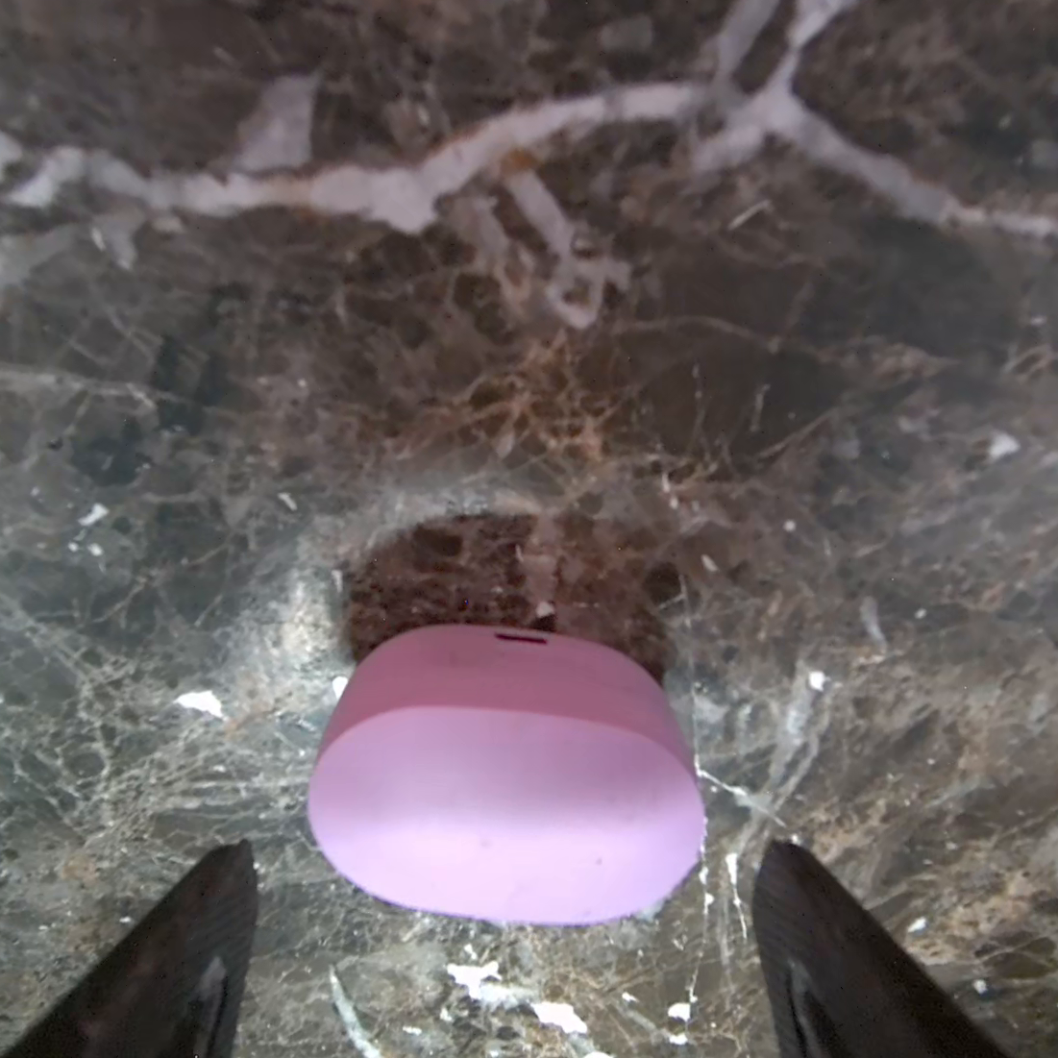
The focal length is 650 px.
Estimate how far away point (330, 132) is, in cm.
8.2
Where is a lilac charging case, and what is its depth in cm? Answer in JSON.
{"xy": [504, 791], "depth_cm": 9.2}
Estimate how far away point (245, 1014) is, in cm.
15.8
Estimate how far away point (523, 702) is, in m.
0.090
